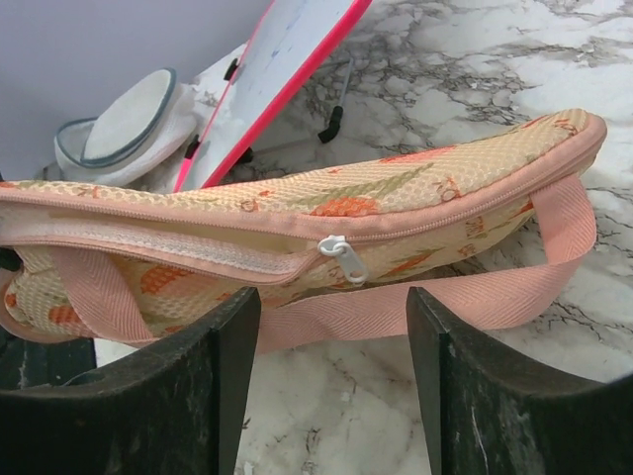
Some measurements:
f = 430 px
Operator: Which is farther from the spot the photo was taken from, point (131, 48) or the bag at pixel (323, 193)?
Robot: Point (131, 48)
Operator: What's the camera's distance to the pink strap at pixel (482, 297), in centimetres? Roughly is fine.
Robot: 16 centimetres
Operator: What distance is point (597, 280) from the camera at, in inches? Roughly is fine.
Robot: 9 inches
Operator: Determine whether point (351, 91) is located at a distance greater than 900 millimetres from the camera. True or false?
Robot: False
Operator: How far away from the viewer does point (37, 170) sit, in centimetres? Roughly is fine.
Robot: 72 centimetres
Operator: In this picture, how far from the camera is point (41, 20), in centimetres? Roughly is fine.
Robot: 62 centimetres
